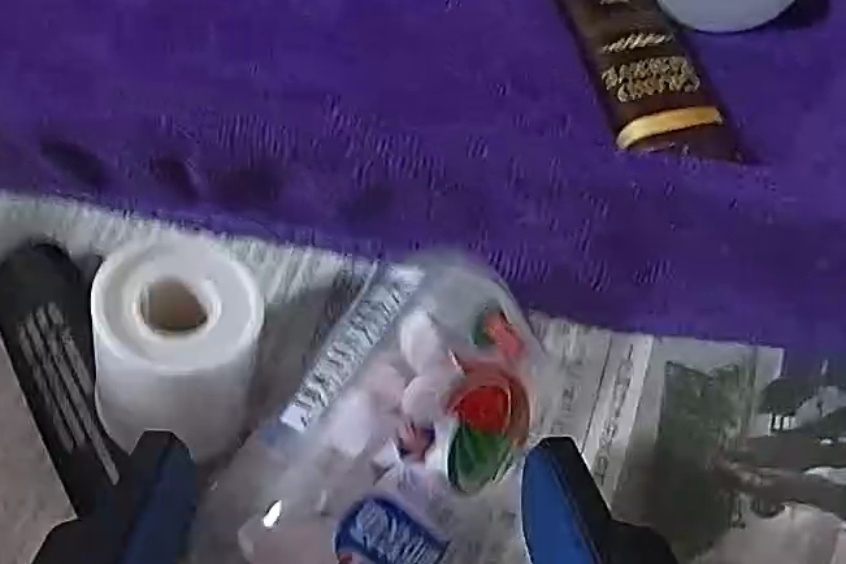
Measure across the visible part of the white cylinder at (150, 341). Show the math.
True size ≈ 2.6 cm
Endpoints: (93, 332), (255, 360)
Size in pixels = √((255 - 93)² + (360 - 332)²) = 164 px
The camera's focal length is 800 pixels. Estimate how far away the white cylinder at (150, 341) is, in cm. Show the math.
Depth = focal length · true size / size in pixels = 800 · 2.6 / 164 = 12.7 cm
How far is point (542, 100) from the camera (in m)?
0.17
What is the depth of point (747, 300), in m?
0.13
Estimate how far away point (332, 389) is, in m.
0.11
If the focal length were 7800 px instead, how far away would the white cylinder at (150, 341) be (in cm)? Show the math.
Depth = focal length · true size / size in pixels = 7800 · 2.6 / 164 = 123.7 cm
